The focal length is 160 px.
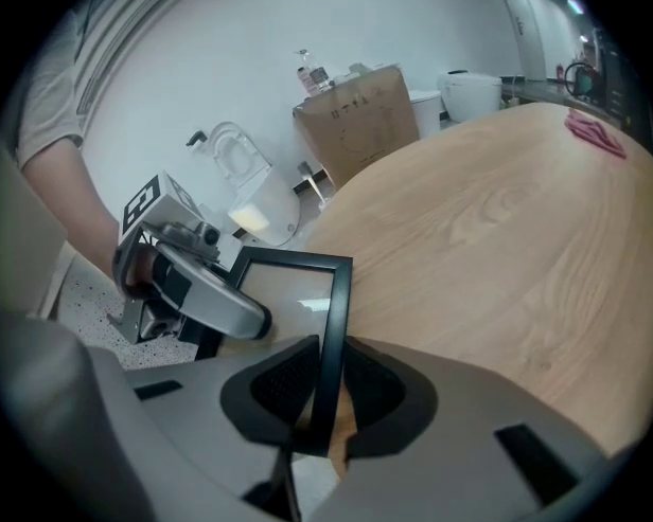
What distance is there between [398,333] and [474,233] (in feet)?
0.343

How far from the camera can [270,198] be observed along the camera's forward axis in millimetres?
1037

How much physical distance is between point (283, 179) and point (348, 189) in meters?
1.211

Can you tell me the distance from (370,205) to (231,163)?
1.365 metres

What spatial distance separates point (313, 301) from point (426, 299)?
0.086 metres

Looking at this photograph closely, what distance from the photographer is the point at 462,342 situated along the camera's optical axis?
0.248ft

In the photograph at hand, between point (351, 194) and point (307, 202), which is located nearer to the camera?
point (351, 194)

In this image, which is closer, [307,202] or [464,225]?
[464,225]

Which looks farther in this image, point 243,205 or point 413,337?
point 243,205

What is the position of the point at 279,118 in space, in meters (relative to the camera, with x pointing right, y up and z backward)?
(-0.398, 1.194, -1.042)

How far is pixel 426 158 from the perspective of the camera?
0.186 m

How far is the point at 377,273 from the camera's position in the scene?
5.32 inches

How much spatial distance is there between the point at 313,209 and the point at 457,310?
1296 mm

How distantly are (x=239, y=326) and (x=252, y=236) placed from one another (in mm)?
1684

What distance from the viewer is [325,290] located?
128 millimetres

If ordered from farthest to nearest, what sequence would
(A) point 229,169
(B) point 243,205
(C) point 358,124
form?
(A) point 229,169, (B) point 243,205, (C) point 358,124

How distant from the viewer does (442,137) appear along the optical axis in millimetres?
197

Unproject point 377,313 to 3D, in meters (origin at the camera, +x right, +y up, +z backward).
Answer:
(0.039, -0.041, -0.116)

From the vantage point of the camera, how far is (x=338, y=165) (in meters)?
0.759

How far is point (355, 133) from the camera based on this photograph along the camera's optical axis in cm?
63.6

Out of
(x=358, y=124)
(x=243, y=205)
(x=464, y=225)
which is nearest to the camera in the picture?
(x=464, y=225)

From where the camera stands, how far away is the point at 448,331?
0.274 feet

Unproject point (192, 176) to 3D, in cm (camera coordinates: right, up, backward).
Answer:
(-127.6, 80.4, -115.2)
